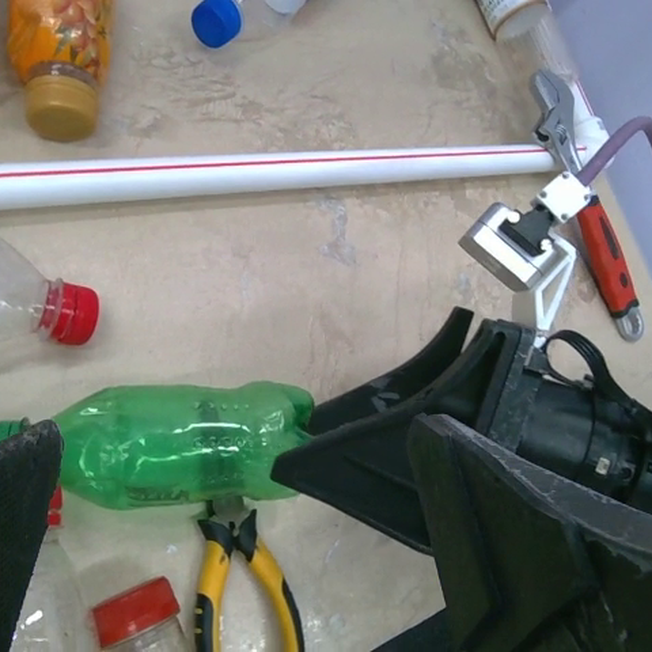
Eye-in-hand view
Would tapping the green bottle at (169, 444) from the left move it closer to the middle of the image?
yes

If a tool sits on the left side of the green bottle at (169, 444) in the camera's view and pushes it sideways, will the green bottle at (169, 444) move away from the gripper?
no

